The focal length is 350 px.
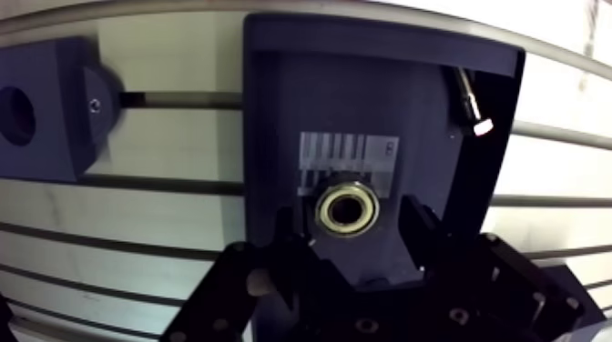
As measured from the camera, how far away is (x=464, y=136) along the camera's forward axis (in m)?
0.170

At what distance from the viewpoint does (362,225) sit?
0.177 metres

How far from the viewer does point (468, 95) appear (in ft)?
0.491

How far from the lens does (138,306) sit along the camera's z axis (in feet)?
0.787

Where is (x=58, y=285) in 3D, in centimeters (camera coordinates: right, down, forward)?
(-19.6, 9.3, 23.5)

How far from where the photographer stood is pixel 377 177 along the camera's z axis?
182mm

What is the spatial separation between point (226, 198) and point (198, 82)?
0.221 ft

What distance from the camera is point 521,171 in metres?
0.188

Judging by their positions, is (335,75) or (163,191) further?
(163,191)

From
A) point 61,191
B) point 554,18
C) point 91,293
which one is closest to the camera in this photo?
point 554,18

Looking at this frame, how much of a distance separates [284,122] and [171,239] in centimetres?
10.6

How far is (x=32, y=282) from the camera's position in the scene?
0.236m

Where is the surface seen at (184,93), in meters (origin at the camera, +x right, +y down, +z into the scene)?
(-0.057, -0.043, 0.175)

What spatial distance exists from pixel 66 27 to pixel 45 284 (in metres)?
0.214

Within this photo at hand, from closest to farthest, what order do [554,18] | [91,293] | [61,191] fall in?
[554,18] → [61,191] → [91,293]

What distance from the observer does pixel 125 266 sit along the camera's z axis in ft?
0.725

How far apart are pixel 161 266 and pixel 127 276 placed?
32 millimetres

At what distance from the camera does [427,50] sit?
0.129 metres

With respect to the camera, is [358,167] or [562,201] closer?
[358,167]

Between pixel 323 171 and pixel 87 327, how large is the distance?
26.3 centimetres

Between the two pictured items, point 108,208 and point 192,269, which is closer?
point 108,208

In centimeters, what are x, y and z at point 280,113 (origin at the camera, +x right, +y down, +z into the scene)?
(-0.6, -2.9, 16.5)

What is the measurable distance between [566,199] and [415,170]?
0.146 m
